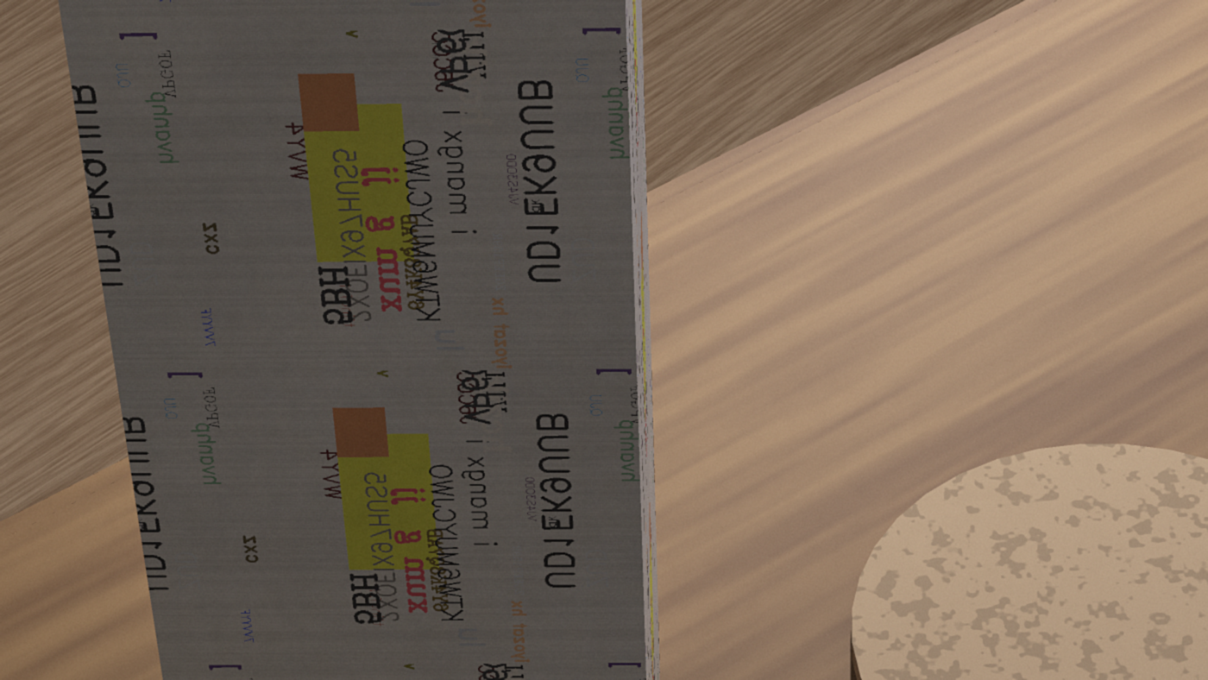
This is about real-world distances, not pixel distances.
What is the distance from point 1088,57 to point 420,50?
321 millimetres

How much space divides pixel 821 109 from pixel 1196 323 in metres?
0.09

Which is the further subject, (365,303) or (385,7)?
(365,303)

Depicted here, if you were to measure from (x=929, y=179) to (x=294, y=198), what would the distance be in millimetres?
274

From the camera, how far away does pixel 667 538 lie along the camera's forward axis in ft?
2.23

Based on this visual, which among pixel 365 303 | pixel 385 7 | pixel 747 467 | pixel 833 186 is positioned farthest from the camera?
pixel 833 186

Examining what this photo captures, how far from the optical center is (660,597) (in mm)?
671

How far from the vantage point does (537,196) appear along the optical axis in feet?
1.62

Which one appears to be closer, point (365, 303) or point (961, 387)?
point (365, 303)

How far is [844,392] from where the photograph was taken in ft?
2.32

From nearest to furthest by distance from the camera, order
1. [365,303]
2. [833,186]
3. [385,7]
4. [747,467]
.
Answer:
[385,7], [365,303], [747,467], [833,186]

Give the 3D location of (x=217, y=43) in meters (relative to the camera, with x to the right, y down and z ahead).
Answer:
(-0.047, -0.036, 0.480)

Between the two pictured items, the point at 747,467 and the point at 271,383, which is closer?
the point at 271,383

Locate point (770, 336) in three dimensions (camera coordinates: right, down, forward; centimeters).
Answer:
(3.1, -0.1, 71.9)

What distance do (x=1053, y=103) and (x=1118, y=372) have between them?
0.255 ft

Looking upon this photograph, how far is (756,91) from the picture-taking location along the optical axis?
2.73 metres

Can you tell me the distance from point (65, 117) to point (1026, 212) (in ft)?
6.71

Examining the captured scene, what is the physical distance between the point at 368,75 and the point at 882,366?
0.806 ft

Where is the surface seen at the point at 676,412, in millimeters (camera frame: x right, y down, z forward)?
(13, 13, 705)

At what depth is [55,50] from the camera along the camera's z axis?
2788 mm

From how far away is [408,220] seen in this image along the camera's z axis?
1.636 ft

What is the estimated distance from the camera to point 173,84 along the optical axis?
0.48m

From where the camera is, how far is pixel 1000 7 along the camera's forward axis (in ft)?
9.17
